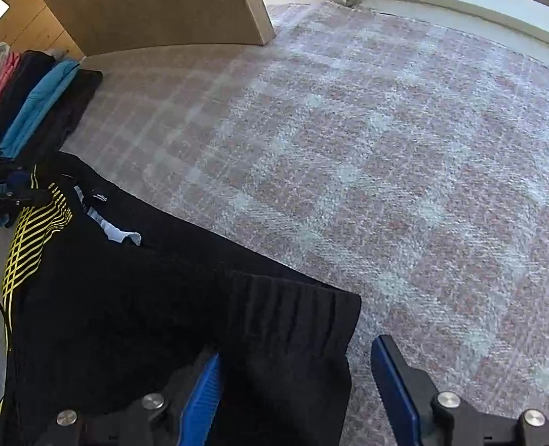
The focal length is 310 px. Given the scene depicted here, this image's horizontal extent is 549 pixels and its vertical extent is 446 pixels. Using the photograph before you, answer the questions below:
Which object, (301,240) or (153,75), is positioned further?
(153,75)

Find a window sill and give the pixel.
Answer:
(526, 18)

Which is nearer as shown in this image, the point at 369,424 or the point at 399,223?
the point at 369,424

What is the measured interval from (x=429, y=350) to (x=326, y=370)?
4.5 cm

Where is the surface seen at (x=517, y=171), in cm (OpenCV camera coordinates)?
(11.6, -2.9, 11.6)

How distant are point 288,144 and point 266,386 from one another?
0.129 m

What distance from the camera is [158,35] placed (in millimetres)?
303

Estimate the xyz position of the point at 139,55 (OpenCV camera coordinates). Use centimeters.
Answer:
(-19.0, -23.8, 36.2)

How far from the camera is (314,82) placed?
0.191 m

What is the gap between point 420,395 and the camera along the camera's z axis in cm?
6.9

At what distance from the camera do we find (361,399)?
110 millimetres

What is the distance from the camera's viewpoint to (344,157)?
0.521 ft

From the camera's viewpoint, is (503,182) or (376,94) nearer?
(503,182)

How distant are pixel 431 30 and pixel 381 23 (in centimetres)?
3.9

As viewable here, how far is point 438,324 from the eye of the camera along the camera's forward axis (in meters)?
0.109

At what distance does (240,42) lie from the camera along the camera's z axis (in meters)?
0.246

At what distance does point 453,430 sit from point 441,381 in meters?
0.054

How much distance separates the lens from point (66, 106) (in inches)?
13.55

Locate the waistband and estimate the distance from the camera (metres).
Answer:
[293, 322], 0.133 metres
